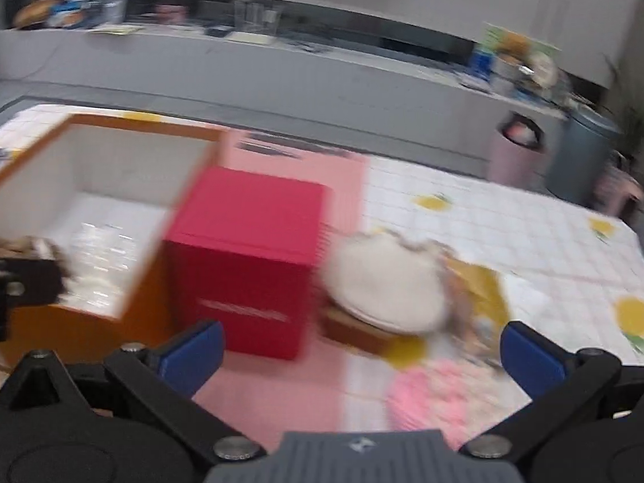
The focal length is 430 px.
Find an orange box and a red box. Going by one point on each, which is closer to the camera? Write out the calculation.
Orange box: pixel (44, 323), depth ≈ 21.9 cm
Red box: pixel (248, 256), depth ≈ 28.9 cm
Compare the depths: 21.9 < 28.9
Closer: orange box
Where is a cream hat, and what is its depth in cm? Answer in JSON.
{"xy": [388, 283], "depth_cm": 40.5}
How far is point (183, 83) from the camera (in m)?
1.774
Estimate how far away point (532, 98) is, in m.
1.831
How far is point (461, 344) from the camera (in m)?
0.385
